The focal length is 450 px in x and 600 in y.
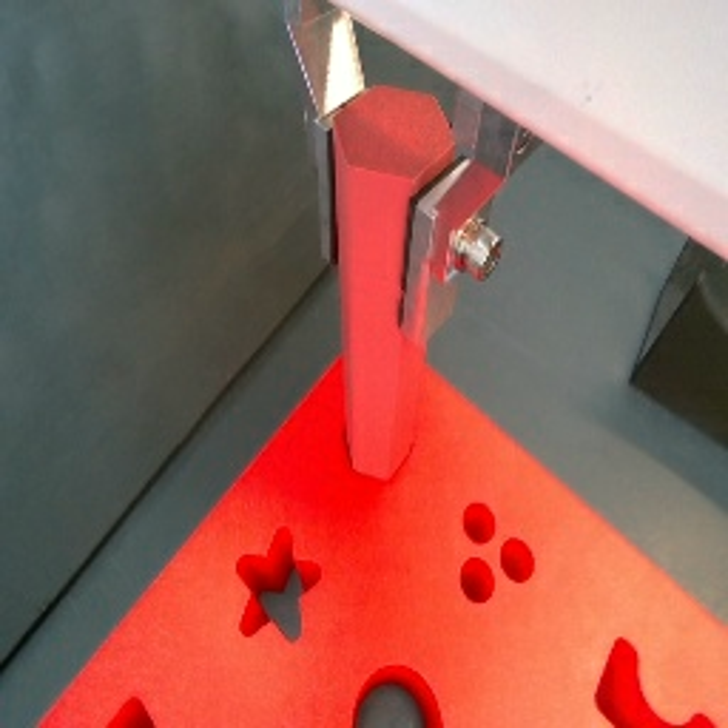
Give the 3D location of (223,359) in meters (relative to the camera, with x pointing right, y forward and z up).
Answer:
(-0.084, 0.284, 0.004)

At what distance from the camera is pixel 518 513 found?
207mm

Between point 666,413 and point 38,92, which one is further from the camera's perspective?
point 666,413

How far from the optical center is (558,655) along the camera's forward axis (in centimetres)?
18.2

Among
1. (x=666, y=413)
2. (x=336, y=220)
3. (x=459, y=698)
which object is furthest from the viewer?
(x=666, y=413)

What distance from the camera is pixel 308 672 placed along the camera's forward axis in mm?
180

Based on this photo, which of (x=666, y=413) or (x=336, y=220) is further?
(x=666, y=413)

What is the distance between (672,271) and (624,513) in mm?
152

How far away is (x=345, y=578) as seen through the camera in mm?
196

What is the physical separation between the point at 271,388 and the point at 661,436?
0.250 meters

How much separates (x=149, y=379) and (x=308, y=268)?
0.121m

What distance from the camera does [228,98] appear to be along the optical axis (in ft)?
0.927

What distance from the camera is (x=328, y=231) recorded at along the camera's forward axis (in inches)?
5.68

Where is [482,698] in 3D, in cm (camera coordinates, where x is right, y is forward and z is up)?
(5.0, 17.5, -9.9)

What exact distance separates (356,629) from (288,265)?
0.190m

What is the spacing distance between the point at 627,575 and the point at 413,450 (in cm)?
10.2

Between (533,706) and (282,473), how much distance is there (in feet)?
0.425

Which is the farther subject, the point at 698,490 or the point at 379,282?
the point at 698,490

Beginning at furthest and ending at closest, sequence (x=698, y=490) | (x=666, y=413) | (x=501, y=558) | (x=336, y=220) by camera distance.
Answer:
(x=666, y=413) → (x=698, y=490) → (x=501, y=558) → (x=336, y=220)

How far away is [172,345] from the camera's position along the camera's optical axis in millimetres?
265

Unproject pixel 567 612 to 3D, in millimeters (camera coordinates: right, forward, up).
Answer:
(91, 189, -79)

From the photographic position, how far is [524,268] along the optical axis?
339mm

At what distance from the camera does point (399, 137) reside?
0.124m
